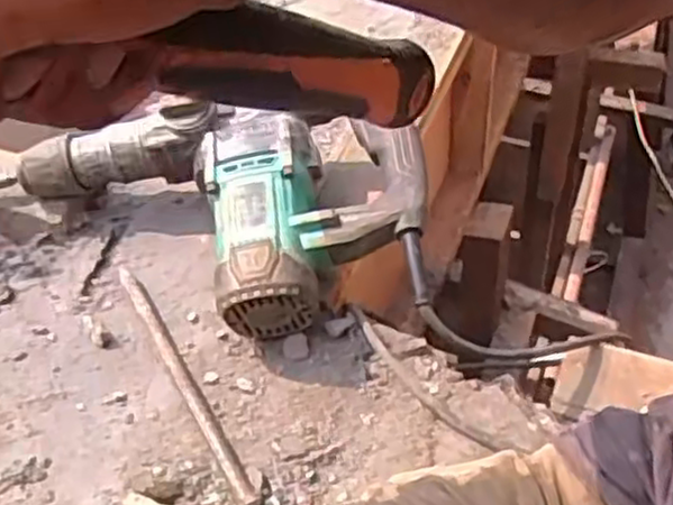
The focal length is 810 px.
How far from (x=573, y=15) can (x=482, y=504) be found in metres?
0.267

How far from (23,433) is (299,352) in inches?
8.73

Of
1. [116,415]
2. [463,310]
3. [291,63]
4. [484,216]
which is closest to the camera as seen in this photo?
[291,63]

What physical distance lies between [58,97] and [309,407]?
1.523 feet

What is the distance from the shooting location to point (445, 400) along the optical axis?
63.5 centimetres

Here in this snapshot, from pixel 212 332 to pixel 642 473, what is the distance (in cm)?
38.7

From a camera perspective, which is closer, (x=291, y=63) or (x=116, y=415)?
(x=291, y=63)

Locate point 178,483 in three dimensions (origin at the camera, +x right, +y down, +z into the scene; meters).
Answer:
(-0.117, 0.172, 0.604)

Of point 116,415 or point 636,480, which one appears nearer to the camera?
point 636,480

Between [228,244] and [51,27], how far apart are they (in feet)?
1.615

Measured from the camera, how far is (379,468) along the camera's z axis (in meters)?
0.606

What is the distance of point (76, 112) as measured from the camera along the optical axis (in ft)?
0.713

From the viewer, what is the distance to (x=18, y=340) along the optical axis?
2.310 ft

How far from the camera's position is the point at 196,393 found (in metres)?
0.647

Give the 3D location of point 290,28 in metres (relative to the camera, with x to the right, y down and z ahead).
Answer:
(-0.016, -0.077, 0.285)

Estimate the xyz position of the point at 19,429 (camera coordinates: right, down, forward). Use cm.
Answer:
(-24.5, 13.8, 64.2)

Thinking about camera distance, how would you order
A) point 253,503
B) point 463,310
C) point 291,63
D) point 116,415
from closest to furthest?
point 291,63
point 253,503
point 116,415
point 463,310

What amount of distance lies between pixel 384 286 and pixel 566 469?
26.94 inches

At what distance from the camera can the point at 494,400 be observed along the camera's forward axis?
2.084ft

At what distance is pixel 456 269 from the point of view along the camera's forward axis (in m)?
1.209

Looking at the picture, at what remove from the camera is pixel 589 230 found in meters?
2.617

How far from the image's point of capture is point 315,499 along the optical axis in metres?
0.590
